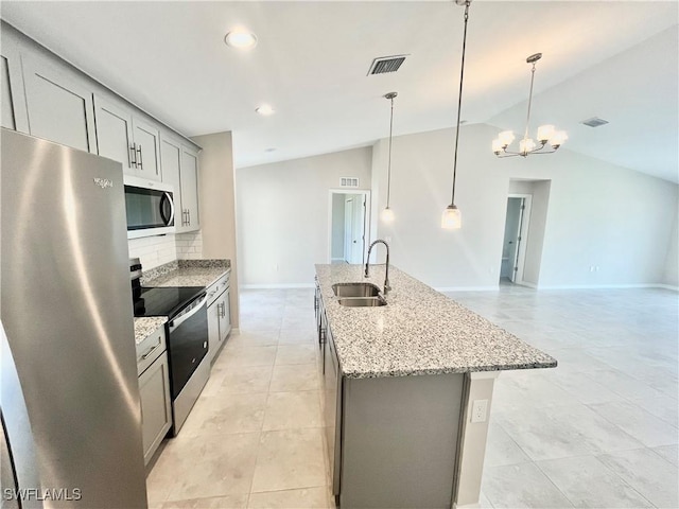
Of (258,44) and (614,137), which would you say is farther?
(614,137)

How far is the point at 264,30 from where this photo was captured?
5.03ft

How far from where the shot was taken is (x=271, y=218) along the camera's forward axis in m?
5.91

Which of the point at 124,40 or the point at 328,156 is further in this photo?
the point at 328,156

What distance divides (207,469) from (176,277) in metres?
1.89

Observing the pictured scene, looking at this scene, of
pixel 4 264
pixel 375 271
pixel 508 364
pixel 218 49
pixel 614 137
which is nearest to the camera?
pixel 4 264

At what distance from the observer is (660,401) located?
8.33ft

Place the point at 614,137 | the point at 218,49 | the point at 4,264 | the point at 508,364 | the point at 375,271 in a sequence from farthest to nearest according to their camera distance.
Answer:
the point at 614,137
the point at 375,271
the point at 218,49
the point at 508,364
the point at 4,264

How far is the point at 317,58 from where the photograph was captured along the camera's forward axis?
75.6 inches

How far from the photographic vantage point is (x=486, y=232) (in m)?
5.99

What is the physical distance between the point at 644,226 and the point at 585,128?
3.72m

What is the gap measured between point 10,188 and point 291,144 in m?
4.02

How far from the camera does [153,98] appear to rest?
2.14m

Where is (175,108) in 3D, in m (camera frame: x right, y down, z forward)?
(-1.38, -1.23, 2.42)

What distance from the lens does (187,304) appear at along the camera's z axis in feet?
6.98

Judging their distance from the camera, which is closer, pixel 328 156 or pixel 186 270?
pixel 186 270

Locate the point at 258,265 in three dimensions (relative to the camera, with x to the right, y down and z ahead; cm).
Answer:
(-171, 23, 605)

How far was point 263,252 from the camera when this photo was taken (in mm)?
6020

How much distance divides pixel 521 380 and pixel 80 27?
4.07m

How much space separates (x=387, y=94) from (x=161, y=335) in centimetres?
296

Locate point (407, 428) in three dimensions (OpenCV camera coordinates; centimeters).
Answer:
(33, 85, 139)

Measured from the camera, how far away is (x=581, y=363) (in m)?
3.20

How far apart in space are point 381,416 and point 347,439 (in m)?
0.20
